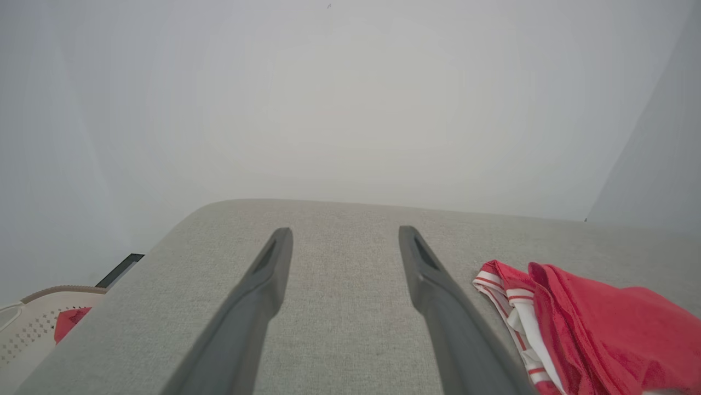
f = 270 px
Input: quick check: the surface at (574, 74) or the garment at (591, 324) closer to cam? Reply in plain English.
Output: Comparing how far the surface at (574, 74) and the garment at (591, 324) are from the camera, the nearer is the garment at (591, 324).
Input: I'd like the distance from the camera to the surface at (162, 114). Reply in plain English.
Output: The camera sees the surface at (162, 114) at a depth of 25.5 inches.
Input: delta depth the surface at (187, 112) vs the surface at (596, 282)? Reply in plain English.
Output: How much farther the surface at (187, 112) is than the surface at (596, 282) from the camera: 14.9 inches.
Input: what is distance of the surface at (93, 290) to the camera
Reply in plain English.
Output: In camera coordinates, the surface at (93, 290) has a depth of 23.1 inches.
